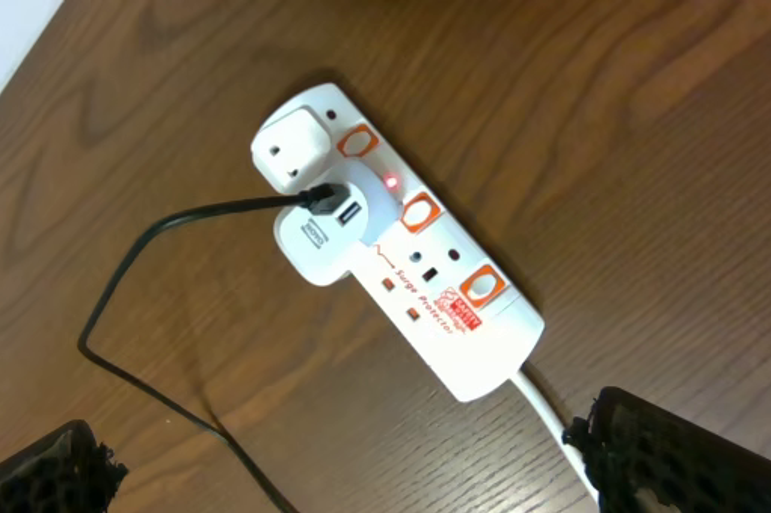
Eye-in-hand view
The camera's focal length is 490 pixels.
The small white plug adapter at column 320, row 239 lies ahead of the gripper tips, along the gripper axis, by 0.174 m.
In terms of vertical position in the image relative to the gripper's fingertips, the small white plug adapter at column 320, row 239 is further up.
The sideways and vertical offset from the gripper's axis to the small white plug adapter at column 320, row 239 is 0.005 m to the left and 0.023 m down.
